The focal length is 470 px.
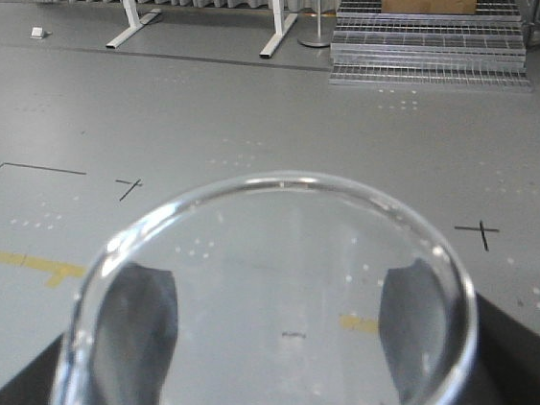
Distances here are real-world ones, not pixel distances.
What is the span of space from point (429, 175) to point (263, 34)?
170.0 cm

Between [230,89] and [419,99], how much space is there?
96.8cm

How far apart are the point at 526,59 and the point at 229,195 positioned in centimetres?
284.6

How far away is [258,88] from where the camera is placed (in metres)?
2.478

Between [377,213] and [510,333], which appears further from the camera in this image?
[377,213]

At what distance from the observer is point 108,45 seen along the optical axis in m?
3.018

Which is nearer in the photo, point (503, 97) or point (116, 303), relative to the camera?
point (116, 303)

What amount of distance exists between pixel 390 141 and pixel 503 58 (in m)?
0.855

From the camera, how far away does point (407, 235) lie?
131 mm

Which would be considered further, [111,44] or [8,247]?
[111,44]

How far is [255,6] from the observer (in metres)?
3.314

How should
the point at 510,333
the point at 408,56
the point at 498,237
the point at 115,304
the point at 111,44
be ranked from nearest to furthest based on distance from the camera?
the point at 510,333
the point at 115,304
the point at 498,237
the point at 408,56
the point at 111,44

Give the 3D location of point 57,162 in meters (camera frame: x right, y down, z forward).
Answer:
(-0.926, -0.175, 2.091)

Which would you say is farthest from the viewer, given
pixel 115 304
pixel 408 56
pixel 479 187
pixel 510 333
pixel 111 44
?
pixel 111 44

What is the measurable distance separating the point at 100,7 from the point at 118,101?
164.7 cm

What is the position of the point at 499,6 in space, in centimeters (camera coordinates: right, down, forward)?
(125.9, -108.0, 253.6)

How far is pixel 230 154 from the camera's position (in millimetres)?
2029

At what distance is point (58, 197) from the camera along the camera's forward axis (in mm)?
1903

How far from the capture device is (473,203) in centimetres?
168.8

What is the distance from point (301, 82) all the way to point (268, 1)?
1.133 meters

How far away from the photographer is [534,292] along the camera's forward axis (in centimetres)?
138.9

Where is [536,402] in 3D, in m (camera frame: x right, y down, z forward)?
(0.046, 0.034, 0.083)

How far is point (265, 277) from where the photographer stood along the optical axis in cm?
15.9
